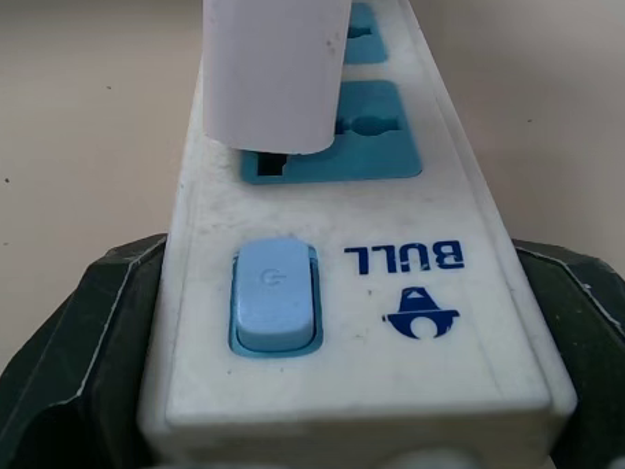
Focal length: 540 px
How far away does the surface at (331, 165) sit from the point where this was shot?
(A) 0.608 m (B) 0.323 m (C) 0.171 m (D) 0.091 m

D

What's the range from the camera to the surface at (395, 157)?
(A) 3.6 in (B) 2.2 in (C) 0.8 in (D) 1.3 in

A

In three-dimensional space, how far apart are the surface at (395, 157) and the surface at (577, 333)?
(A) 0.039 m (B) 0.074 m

A

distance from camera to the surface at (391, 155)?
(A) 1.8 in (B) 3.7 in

B

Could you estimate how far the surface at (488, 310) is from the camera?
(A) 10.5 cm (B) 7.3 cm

B

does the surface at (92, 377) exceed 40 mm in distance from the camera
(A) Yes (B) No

A

